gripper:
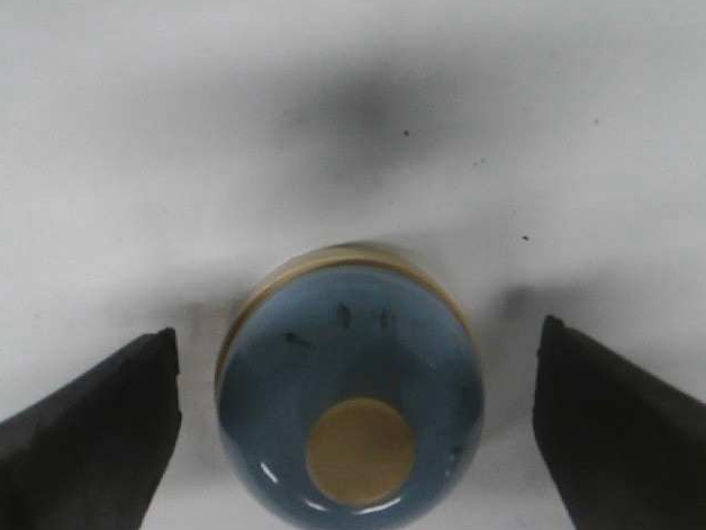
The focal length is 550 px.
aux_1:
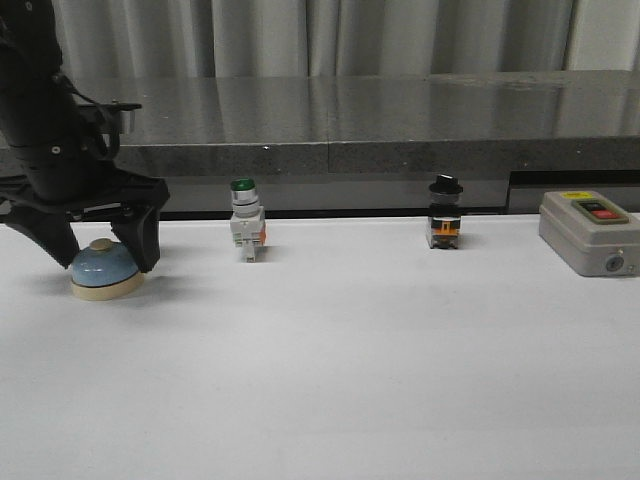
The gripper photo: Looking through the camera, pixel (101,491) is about 3 inches away.
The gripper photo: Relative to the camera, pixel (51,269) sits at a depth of 5 inches.
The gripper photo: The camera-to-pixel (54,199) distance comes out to 5 inches.
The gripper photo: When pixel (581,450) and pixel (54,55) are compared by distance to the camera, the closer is pixel (581,450).
